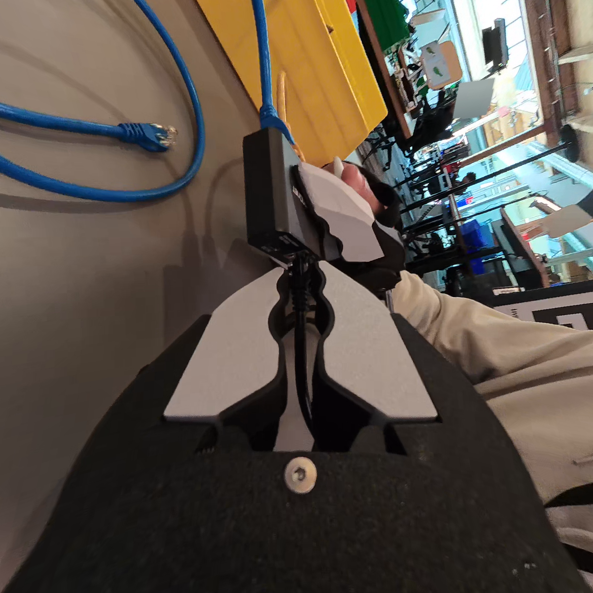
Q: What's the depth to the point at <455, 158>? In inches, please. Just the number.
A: 128.5
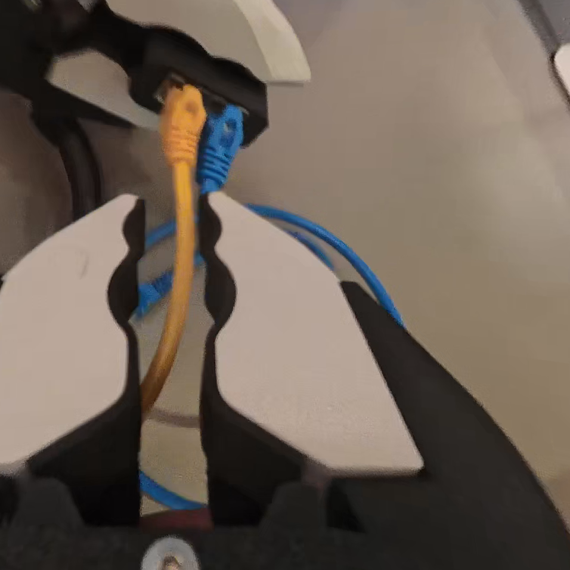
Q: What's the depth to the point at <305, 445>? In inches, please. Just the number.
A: 2.8
